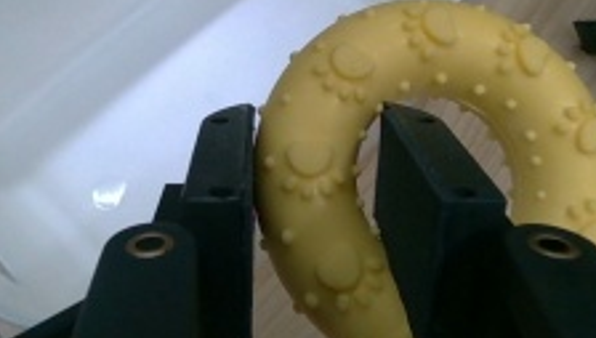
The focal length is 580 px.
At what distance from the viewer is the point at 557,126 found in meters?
0.091

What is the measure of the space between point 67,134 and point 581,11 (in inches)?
12.95

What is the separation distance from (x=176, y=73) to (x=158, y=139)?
0.043m

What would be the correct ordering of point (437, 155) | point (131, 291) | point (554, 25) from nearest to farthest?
point (131, 291) < point (437, 155) < point (554, 25)

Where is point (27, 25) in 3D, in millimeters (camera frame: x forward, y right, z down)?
(287, -141, -75)

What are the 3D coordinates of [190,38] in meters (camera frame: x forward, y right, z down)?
(0.342, -0.066, -0.079)

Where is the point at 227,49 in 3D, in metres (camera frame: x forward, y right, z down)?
(0.343, -0.043, -0.072)

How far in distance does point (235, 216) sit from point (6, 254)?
0.240 meters

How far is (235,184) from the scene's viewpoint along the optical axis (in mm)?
77

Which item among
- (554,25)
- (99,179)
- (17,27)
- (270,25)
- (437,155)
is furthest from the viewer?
(554,25)

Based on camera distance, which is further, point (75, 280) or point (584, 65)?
point (584, 65)

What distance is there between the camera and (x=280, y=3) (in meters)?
0.357

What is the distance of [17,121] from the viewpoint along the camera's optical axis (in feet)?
1.015

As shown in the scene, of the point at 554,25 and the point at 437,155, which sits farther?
the point at 554,25

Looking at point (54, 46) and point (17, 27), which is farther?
point (54, 46)

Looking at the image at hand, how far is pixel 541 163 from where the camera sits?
0.304 feet

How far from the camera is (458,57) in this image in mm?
90

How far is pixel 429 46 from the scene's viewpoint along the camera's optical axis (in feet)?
0.294

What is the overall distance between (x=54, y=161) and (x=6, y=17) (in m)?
0.080

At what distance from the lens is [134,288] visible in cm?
6.2

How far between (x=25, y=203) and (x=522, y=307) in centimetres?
28.7

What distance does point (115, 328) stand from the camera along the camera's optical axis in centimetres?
5.6
